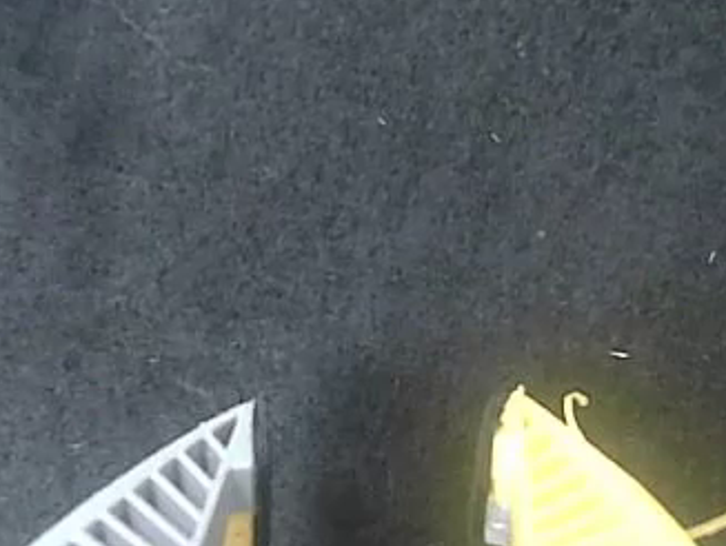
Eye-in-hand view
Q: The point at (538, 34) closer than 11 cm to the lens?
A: no
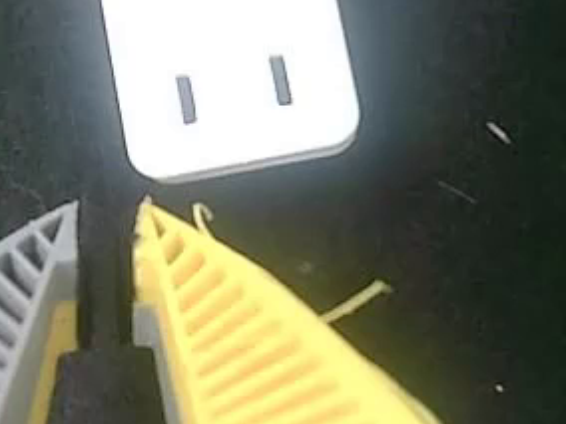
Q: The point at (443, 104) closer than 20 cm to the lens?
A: yes
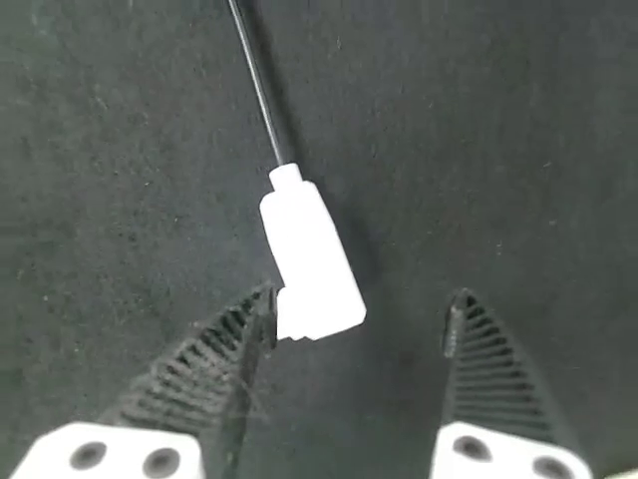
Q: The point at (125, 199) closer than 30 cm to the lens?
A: yes
